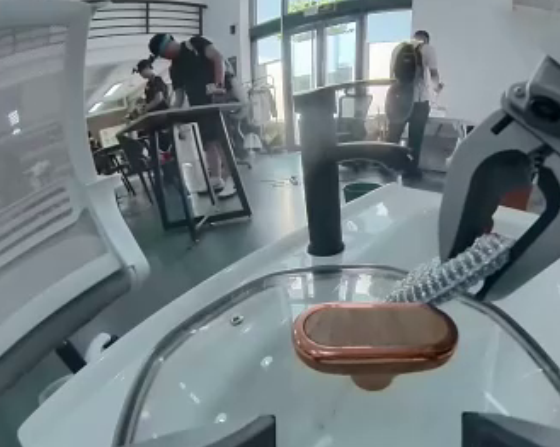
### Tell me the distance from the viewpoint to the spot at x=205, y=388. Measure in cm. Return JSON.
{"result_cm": 16.5}

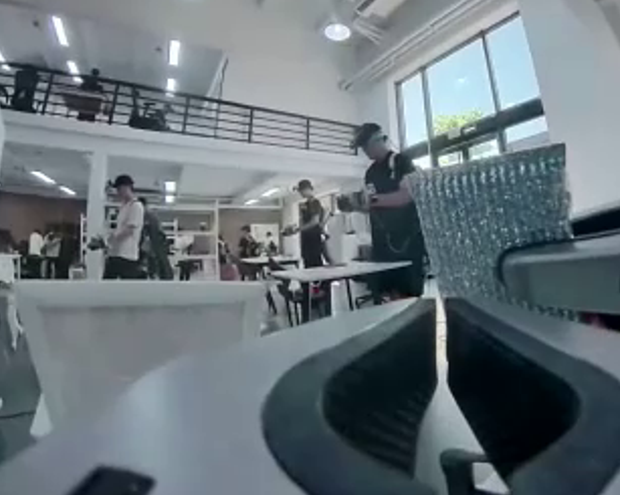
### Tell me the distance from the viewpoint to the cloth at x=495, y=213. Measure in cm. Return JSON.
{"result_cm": 13.0}

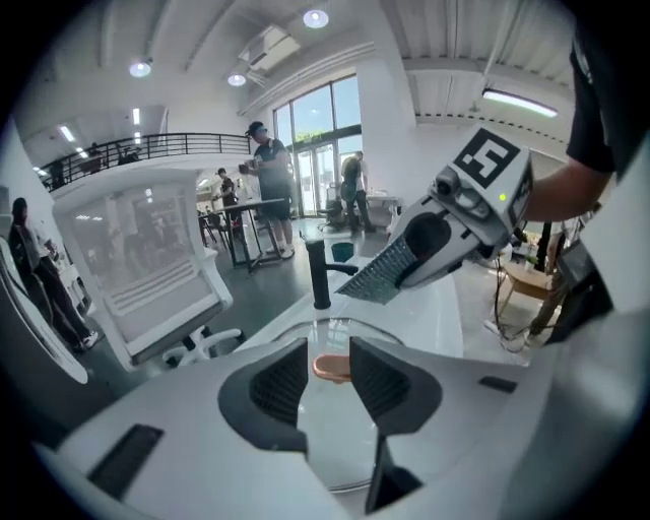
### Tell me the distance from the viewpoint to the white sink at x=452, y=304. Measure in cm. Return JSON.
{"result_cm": 33.5}

